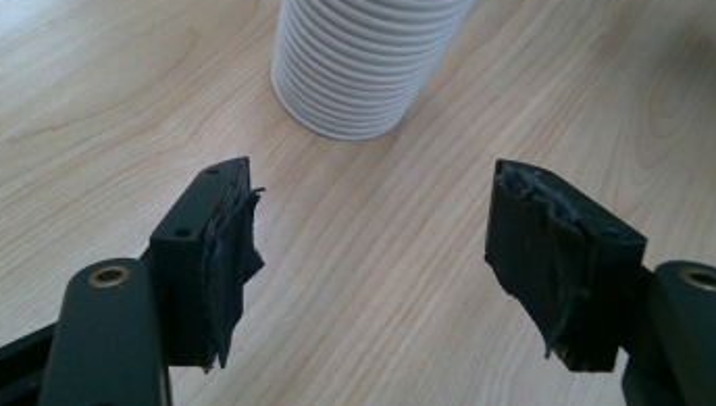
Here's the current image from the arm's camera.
Prompt: Which of the two, the spot at pixel <550, 42> or the spot at pixel <202, 196>, is further from the camera?
Response: That's the spot at pixel <550, 42>.

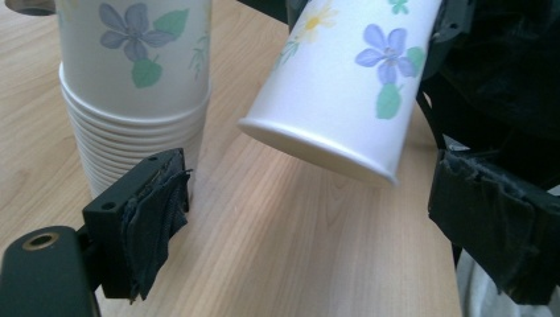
Prompt: Which of the two, the spot at pixel <85, 192> or the spot at pixel <418, 288>, is further from the camera?
Response: That's the spot at pixel <418, 288>.

